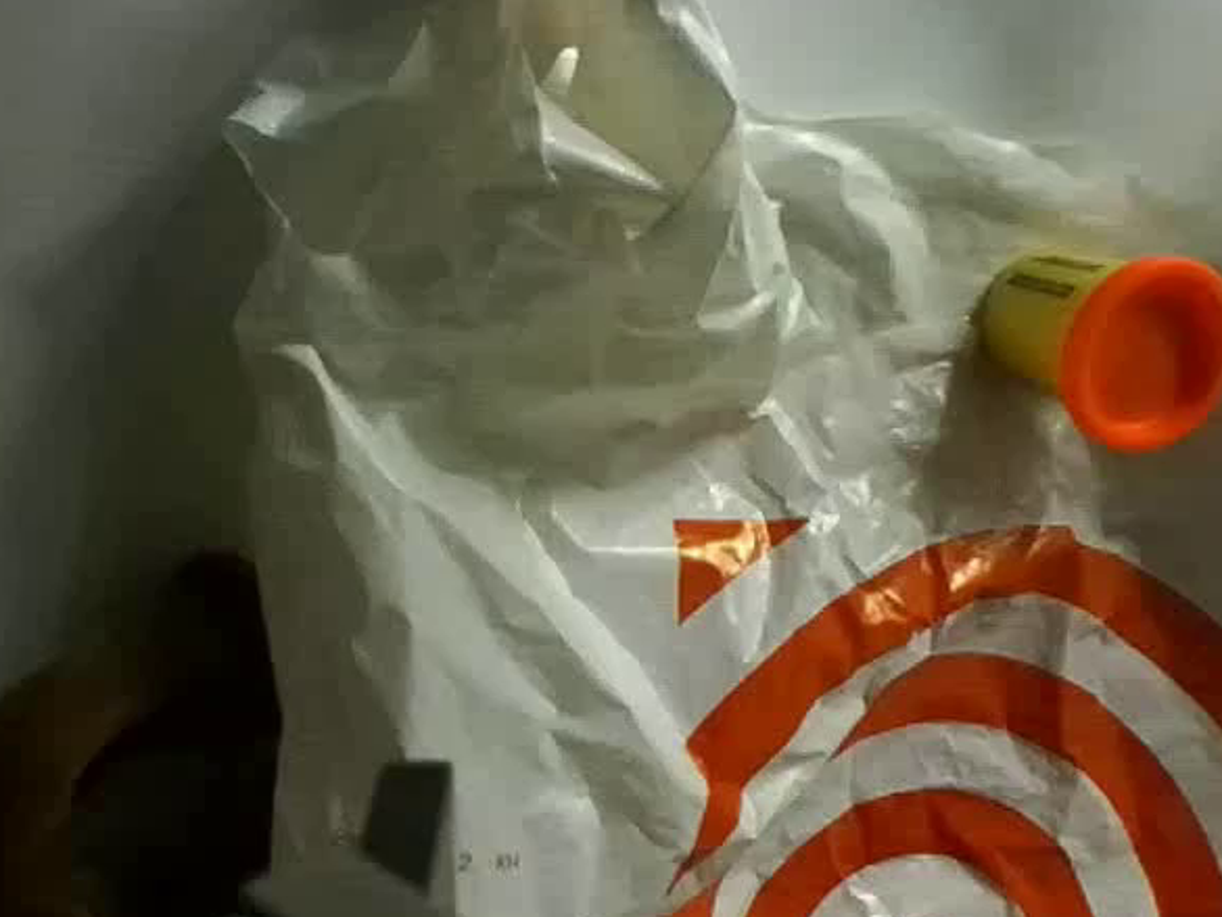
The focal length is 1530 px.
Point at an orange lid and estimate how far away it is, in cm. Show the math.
Pixel: (1152, 341)
Endpoints: (1104, 443), (1195, 261)
Span in the image = sqrt((1195 - 1104)**2 + (443 - 261)**2) = 203 px
Physical span ~ 5.1 cm
Depth = focal length * physical span / span in the image = 1530 * 5.1 / 203 = 38.4 cm
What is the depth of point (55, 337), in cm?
36.5
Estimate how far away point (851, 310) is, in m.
0.419
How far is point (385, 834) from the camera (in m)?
0.137
